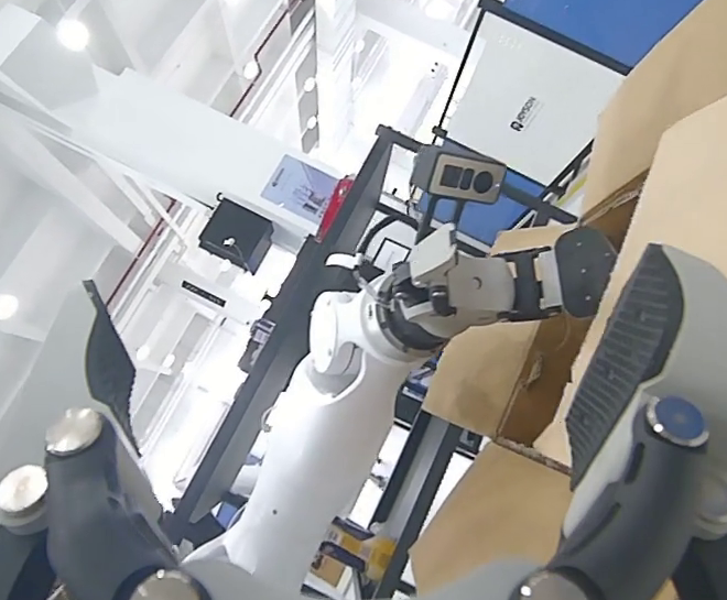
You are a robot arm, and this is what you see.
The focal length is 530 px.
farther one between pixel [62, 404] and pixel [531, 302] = pixel [531, 302]
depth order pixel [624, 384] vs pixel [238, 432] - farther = pixel [238, 432]
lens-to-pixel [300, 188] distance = 423.3cm
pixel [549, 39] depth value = 289.0cm
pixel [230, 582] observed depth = 6.6cm
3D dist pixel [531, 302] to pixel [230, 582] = 32.0cm
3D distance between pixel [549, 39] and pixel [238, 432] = 291.1cm
